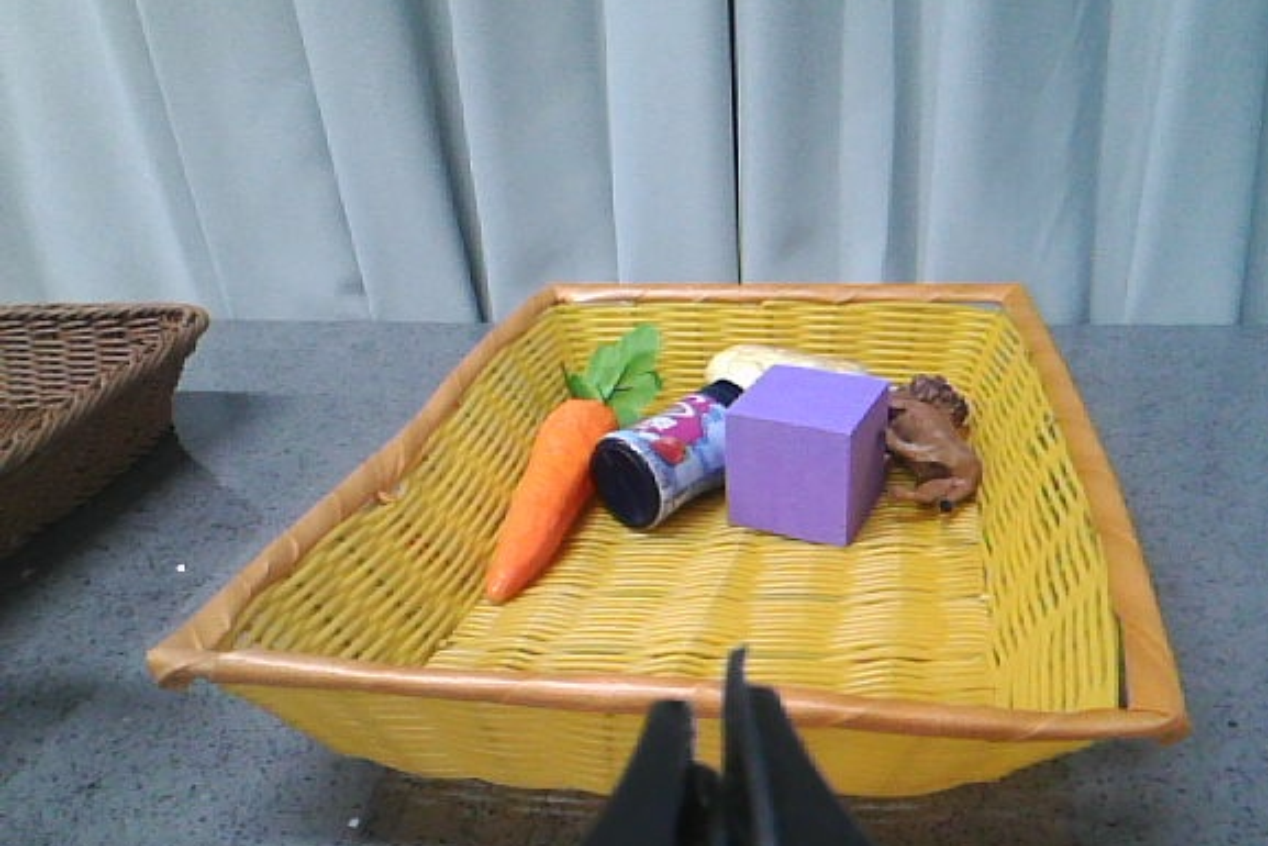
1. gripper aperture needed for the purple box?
0.076 m
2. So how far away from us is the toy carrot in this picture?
0.572 m
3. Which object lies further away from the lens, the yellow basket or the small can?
the small can
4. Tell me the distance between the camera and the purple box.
0.468 m
